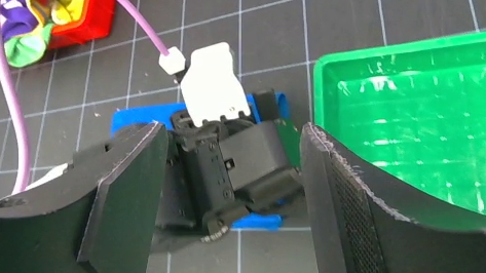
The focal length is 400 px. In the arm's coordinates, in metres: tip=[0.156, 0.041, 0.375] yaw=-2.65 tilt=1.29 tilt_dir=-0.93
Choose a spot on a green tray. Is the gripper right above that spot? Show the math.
Green tray: pixel (459, 115)
Where the gripper would land: (384, 208)
Gap right in the picture ≈ 0.093 m
Gap up in the picture ≈ 0.097 m
Picture right, in the arm's axes = (cos(yaw), sin(yaw)) = (cos(-2.65), sin(-2.65)) = (-0.882, -0.472)
Picture up, in the arm's axes = (-sin(yaw), cos(yaw)) = (0.472, -0.882)
Move = gap right · picture right + gap up · picture up = 0.093 · (-0.882, -0.472) + 0.097 · (0.472, -0.882) = (-0.036, -0.129) m
Goal = tip + move = (0.156, 0.041) + (-0.036, -0.129) = (0.120, -0.088) m
Length of the move = √((-0.036)² + (-0.129)²) = 0.134 m
Lined up (within 0.02 m)? 0.134 ≥ 0.02, so no
